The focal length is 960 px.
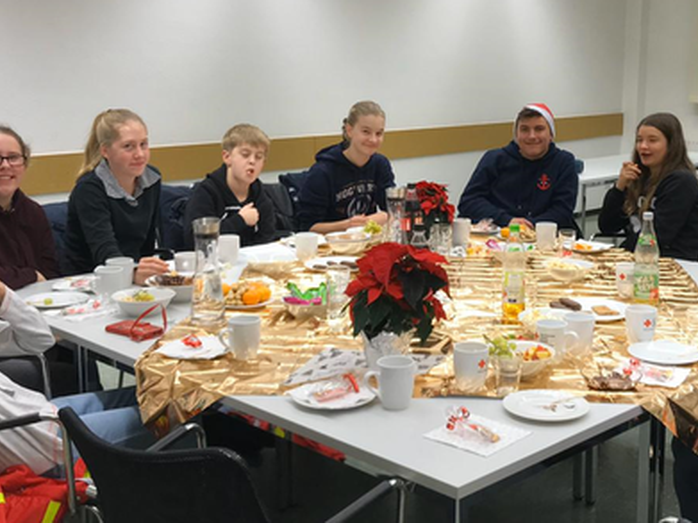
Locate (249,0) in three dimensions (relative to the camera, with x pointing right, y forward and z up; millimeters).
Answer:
(-643, 6362, 1694)

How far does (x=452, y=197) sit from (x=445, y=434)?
20.6ft

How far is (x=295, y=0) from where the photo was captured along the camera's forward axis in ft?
21.6

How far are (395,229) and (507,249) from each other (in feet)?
2.20

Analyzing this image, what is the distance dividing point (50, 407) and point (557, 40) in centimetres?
715

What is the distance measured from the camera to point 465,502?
175cm

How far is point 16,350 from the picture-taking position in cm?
275

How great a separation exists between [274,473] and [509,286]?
1.07 m

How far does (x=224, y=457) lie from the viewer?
1.65 metres

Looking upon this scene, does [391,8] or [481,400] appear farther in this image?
[391,8]

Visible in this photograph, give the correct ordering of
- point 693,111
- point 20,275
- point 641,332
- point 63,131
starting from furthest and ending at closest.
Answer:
1. point 693,111
2. point 63,131
3. point 20,275
4. point 641,332

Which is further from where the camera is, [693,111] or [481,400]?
[693,111]

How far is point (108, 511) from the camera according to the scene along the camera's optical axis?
74.6 inches

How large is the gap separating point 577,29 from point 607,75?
73 centimetres

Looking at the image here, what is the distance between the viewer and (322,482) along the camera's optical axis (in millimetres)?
3249

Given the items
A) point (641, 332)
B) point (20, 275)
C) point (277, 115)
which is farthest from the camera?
point (277, 115)

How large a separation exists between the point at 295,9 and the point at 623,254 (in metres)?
3.70

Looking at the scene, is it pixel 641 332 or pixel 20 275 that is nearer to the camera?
pixel 641 332

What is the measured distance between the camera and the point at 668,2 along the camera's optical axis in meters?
9.15

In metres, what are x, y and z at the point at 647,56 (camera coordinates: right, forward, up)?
(2.98, 9.42, 2.06)

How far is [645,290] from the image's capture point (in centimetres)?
287

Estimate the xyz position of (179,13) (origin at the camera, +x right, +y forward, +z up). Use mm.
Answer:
(-1033, 6056, 1525)

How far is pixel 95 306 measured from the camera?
3.00 m
